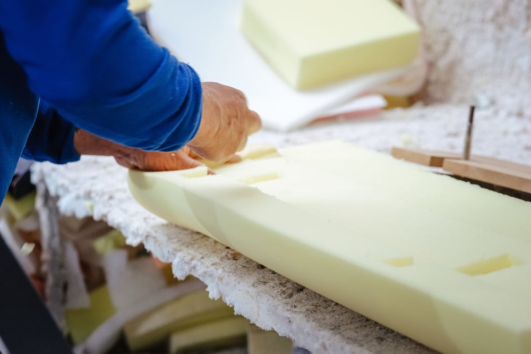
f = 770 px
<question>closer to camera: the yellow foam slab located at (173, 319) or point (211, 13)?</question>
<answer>the yellow foam slab located at (173, 319)</answer>
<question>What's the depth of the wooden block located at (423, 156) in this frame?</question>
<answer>around 107.6 centimeters</answer>
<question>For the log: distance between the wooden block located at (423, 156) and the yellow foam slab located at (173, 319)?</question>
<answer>around 52.2 centimeters</answer>
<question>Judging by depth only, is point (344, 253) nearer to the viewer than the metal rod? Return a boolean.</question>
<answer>true</answer>
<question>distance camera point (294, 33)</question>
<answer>around 147.7 centimeters</answer>
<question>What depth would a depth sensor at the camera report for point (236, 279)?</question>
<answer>around 85.7 centimeters</answer>
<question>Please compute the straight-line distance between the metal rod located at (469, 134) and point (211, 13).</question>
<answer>around 69.0 centimeters</answer>
